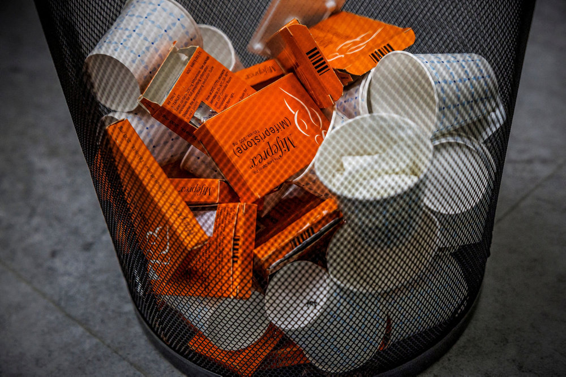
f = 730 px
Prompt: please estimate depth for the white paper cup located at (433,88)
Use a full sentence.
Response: From where the picture was taken, the white paper cup located at (433,88) is about 40.2 cm away.

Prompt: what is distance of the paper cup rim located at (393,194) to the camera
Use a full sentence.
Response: In this image, the depth of the paper cup rim located at (393,194) is roughly 38.8 cm.

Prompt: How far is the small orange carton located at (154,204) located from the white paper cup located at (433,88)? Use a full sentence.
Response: Going straight from the small orange carton located at (154,204) to the white paper cup located at (433,88) covers 17.1 cm.

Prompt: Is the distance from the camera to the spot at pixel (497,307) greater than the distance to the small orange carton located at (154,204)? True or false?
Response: True.

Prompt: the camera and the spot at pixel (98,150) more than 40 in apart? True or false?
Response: False.

